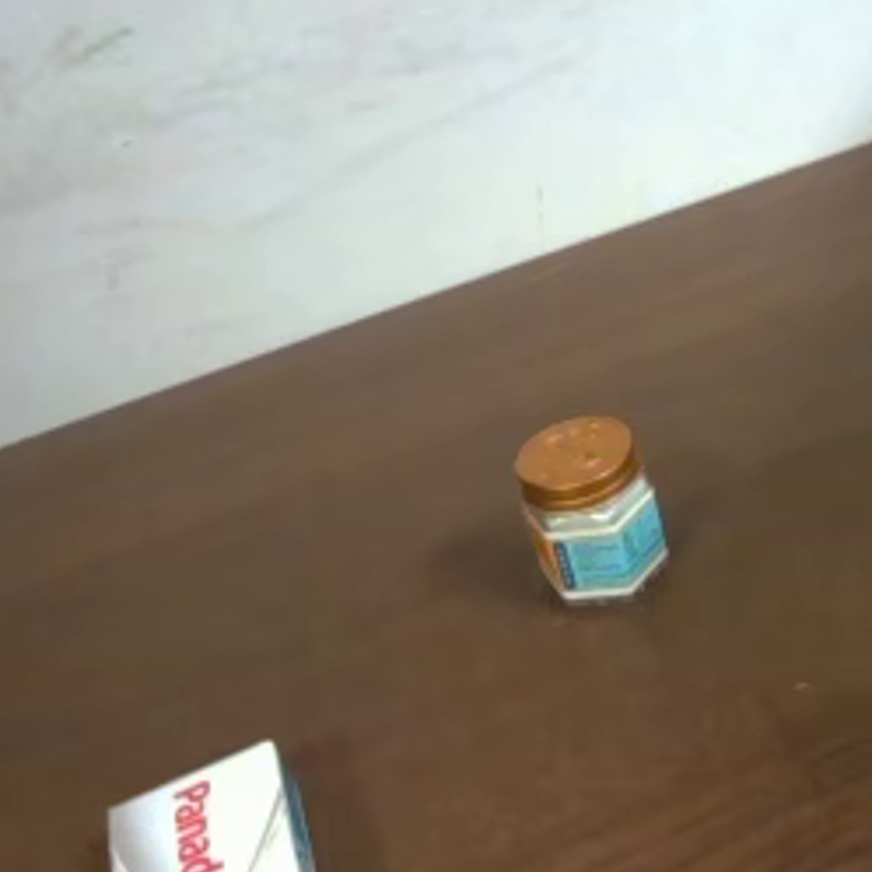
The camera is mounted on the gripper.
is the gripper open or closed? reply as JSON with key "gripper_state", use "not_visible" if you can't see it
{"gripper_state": "not_visible"}
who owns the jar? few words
Can't tell from the photo.
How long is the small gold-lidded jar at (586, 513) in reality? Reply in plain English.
At full length, the small gold-lidded jar at (586, 513) measures close to 2.4 inches.
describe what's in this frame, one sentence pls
A small hexagonal jar with a gold-orange lid and a blue label stands on a dark brown wooden surface against a whitish wall, with part of a white box with red lettering at the bottom left edge.
